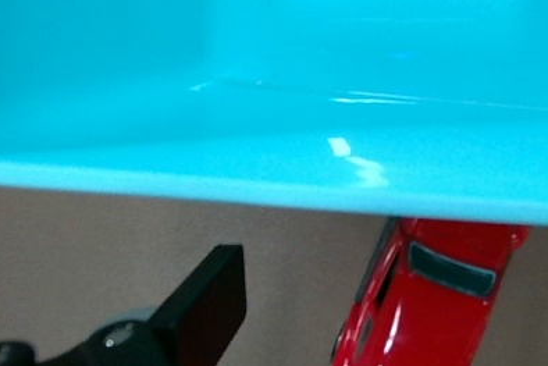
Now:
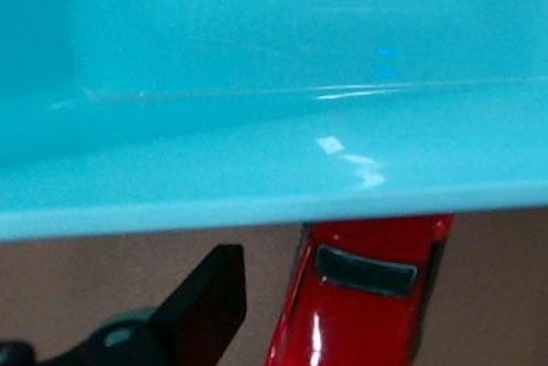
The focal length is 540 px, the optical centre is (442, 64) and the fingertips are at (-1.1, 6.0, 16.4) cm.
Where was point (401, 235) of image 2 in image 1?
[484, 242]
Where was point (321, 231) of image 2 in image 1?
[413, 229]
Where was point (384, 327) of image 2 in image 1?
[460, 325]
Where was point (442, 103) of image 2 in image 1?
[522, 126]
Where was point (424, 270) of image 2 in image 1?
[499, 277]
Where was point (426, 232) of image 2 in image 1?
[506, 243]
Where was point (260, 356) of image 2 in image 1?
[327, 338]
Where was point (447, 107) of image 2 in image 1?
[525, 130]
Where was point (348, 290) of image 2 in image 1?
[434, 285]
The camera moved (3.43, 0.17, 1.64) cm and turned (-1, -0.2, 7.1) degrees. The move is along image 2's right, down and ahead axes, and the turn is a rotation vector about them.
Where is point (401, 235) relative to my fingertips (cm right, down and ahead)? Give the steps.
Match in image 1: (484, 242)
Lens distortion: small
With the camera's turn undone = (484, 242) rotated by (1, 0.2, -7.1) degrees = (507, 225)
Shift in x = 507 - 401 = 106 px
Pixels from centre = 507 - 442 = 65 px
Depth = (focal length * move right - pixels from centre * move ahead) / shift = (540 * 3.43 - 65 * 1.64) / 106 = (1852.2 - 106.6) / 106 = 1745.6 / 106 = 16.5 cm
Right of the camera = (x - centre x) * depth / focal length = (401 - 442) * 16.5 / 540 = -1.3 cm
Down from the camera = (y - centre y) * depth / focal length = (235 - 64) * 16.5 / 540 = 5.2 cm
Offset = (right, down, depth) - fingertips = (-1.3, 5.2, 16.5) - (-1.1, 6.0, 16.4) = (-0.2, -0.8, 0.1) cm
Between the fingers? yes
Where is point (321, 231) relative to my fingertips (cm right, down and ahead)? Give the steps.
Match in image 1: (413, 229)
Lens distortion: small
With the camera's turn undone = (413, 229) rotated by (1, 0.2, -7.1) degrees = (435, 221)
Shift in x = 435 - 321 = 114 px
Pixels from centre = 435 - 442 = -7 px
Depth = (focal length * move right - pixels from centre * move ahead) / shift = (540 * 3.43 - (-7) * 1.64) / 114 = (1852.2 - (-11.48)) / 114 = 1863.68 / 114 = 16.3 cm
Right of the camera = (x - centre x) * depth / focal length = (321 - 442) * 16.3 / 540 = -3.7 cm
Down from the camera = (y - centre y) * depth / focal length = (231 - 64) * 16.3 / 540 = 5.0 cm
Offset = (right, down, depth) - fingertips = (-3.7, 5.0, 16.3) - (-1.1, 6.0, 16.4) = (-2.6, -1.0, -0.1) cm
Between the fingers? maybe
